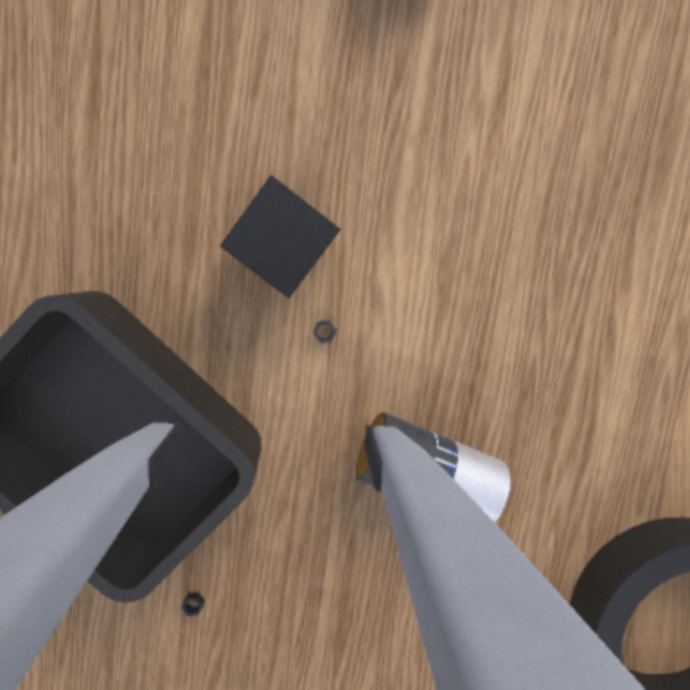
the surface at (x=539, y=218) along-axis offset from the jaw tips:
109 mm
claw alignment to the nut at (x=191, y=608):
left by 51 mm and down by 128 mm
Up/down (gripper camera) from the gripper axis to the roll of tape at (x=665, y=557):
down
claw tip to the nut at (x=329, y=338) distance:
103 mm
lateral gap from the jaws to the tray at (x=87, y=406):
left by 95 mm
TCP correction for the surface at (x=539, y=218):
right by 115 mm and up by 63 mm
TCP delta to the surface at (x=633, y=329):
right by 163 mm, up by 12 mm and forward by 108 mm
